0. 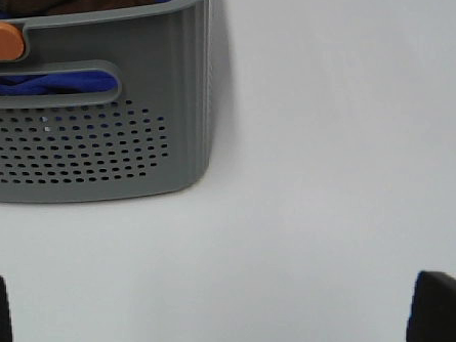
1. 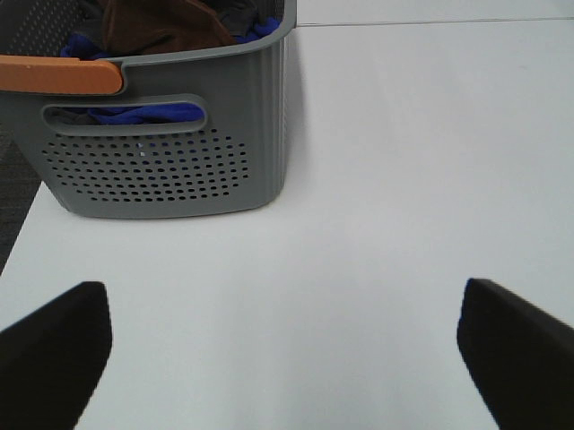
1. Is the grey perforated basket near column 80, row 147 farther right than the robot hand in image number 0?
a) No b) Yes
a)
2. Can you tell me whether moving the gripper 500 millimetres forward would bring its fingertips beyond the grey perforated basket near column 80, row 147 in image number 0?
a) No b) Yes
b)
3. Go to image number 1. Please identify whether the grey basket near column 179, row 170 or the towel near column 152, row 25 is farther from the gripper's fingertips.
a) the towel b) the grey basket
a)
